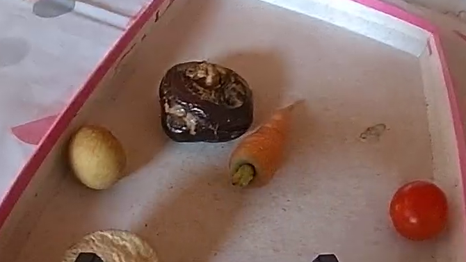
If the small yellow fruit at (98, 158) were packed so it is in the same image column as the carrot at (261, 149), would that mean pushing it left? No.
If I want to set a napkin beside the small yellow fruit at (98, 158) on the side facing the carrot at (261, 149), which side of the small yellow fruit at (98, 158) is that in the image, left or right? Right.
